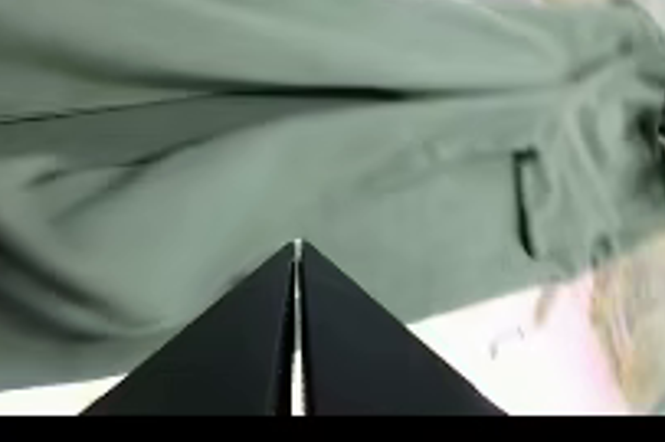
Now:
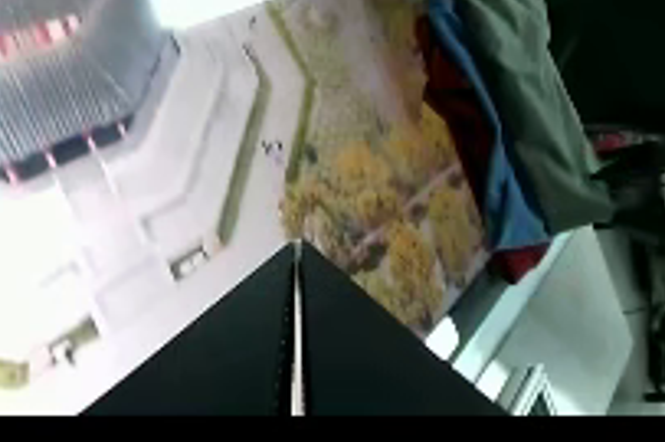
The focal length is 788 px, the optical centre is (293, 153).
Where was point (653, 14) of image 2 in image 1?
out of view
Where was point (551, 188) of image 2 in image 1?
out of view
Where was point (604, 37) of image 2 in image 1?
out of view
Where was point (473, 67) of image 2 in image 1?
out of view
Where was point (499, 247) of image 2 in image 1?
out of view
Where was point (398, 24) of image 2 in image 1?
out of view
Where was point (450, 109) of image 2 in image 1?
out of view
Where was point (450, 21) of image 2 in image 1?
out of view
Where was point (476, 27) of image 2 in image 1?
out of view
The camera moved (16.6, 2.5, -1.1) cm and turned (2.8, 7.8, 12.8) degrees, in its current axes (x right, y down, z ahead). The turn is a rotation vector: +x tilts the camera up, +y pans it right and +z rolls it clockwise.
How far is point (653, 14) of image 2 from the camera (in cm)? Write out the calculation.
Same point in image 1: out of view, so can't triangulate
Depth: about 148.9 cm
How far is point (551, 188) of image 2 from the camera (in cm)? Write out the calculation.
Same point in image 1: out of view, so can't triangulate
Depth: about 88.6 cm
